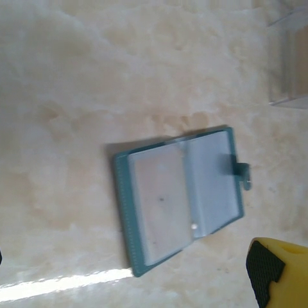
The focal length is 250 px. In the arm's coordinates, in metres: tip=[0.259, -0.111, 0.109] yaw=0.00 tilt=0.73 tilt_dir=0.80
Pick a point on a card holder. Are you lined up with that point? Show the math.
Card holder: pixel (182, 195)
Where the gripper would land if lowered vertically: (47, 208)
Gap right in the image ~ 0.121 m
Gap up in the image ~ 0.004 m
Image right, in the arm's axes = (cos(yaw), sin(yaw)) = (cos(0.00), sin(0.00)) = (1.000, 0.000)
Image up, in the arm's axes = (-sin(yaw), cos(yaw)) = (0.000, 1.000)
Move = gap right * image right + gap up * image up = 0.121 * (1.000, 0.000) + 0.004 * (0.000, 1.000) = (0.121, 0.004) m
Goal = tip + move = (0.259, -0.111) + (0.121, 0.004) = (0.380, -0.107) m
Length of the move = sqrt(0.121**2 + 0.004**2) = 0.121 m
Lined up (within 0.02 m)? 0.121 >= 0.02, so no
